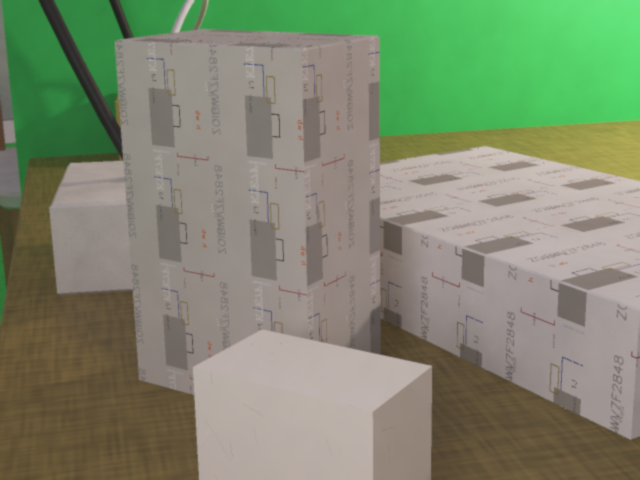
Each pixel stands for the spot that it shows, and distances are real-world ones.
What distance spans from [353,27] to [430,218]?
54.4 cm

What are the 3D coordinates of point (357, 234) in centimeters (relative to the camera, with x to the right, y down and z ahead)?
(1.6, -0.2, 45.6)

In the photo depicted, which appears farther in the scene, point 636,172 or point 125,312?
point 636,172

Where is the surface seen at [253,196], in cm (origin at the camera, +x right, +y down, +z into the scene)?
(-2.7, -1.8, 43.1)

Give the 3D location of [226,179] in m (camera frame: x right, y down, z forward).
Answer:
(-0.039, -0.025, 0.437)

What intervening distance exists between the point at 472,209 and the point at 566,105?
0.61 m

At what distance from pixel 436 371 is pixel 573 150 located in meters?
0.56

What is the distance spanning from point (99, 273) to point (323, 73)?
25.5 centimetres

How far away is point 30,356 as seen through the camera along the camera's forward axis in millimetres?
529

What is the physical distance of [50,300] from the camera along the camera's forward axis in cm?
61.2

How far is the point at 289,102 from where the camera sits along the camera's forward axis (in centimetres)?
41.0

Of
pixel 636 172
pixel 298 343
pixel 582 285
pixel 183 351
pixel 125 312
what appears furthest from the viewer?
pixel 636 172

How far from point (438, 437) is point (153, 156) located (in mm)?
171

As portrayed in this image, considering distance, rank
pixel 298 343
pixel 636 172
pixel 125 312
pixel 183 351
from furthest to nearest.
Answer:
1. pixel 636 172
2. pixel 125 312
3. pixel 183 351
4. pixel 298 343

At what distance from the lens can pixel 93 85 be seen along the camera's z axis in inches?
25.64

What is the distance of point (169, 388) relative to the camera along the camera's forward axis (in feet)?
1.60

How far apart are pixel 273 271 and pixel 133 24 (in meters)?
0.63

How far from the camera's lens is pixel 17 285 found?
25.18 inches

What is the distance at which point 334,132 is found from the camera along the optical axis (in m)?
0.43

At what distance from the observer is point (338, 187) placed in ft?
1.44

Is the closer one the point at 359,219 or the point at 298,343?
the point at 298,343

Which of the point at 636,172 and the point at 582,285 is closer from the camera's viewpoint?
the point at 582,285

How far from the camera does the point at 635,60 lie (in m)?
1.14
